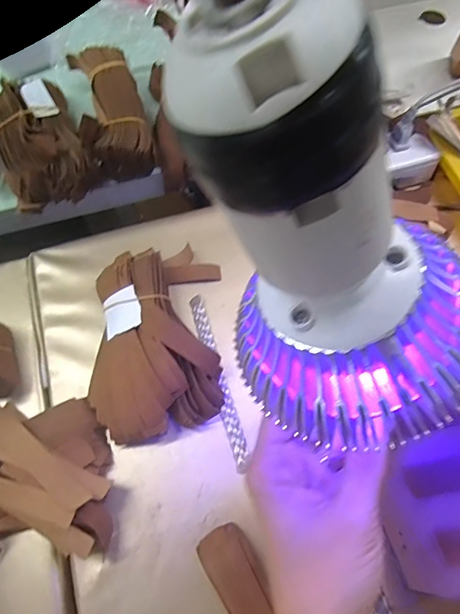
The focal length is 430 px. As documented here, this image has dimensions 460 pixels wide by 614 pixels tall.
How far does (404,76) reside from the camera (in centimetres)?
53.4

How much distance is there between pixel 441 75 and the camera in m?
0.538

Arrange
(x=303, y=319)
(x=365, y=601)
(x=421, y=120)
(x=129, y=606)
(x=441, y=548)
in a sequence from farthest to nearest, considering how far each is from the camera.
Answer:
(x=421, y=120)
(x=129, y=606)
(x=441, y=548)
(x=365, y=601)
(x=303, y=319)

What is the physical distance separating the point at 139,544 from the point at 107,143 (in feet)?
1.204

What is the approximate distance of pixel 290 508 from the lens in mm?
208

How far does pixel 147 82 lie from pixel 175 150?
0.398 ft

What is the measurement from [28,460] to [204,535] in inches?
6.01

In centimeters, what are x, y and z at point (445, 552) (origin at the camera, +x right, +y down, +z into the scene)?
(13.8, 15.7, 27.2)

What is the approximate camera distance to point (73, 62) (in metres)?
0.496

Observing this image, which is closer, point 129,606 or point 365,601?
point 365,601

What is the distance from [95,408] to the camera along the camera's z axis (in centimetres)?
37.5

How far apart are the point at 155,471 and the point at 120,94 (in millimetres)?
388

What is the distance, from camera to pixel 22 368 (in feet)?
1.371

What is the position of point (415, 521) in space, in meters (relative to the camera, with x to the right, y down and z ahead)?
(0.126, 0.146, 0.291)

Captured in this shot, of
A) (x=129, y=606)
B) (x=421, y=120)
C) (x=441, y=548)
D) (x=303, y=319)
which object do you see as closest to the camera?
(x=303, y=319)

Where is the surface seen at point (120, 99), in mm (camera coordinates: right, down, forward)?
(-118, -224, 459)

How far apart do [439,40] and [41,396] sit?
2.137 ft

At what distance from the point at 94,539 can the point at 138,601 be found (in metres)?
0.058

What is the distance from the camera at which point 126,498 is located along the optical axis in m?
0.361

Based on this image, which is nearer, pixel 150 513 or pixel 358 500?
pixel 358 500

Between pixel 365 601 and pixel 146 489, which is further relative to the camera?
pixel 146 489

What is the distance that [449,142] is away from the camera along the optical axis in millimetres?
466

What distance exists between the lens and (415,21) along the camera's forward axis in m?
0.582
